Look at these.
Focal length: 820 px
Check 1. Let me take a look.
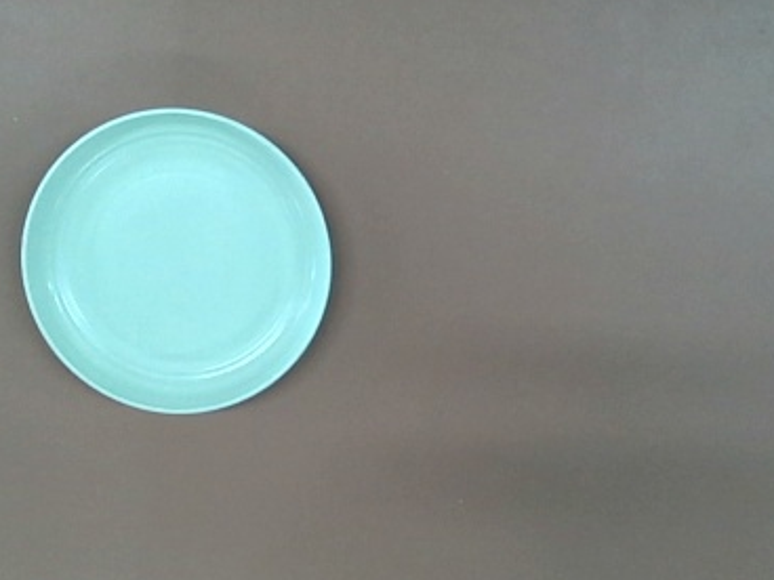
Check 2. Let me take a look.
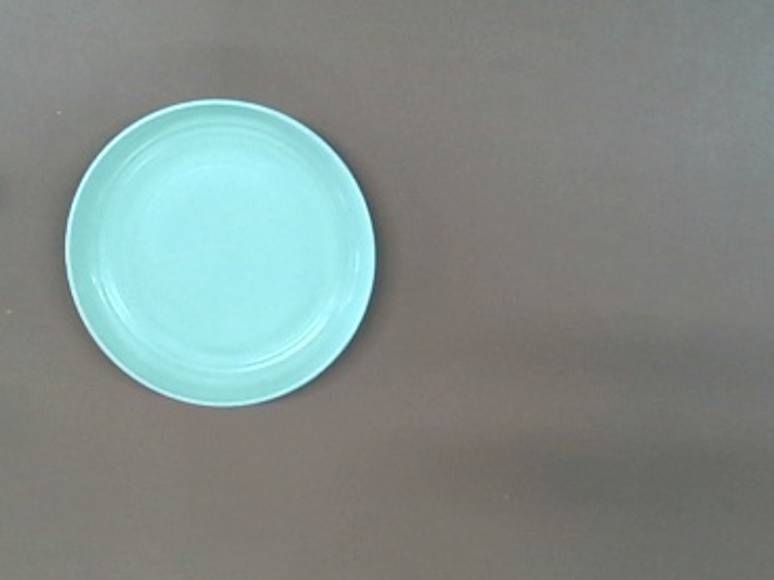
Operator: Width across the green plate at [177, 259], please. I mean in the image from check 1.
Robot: 200 millimeters
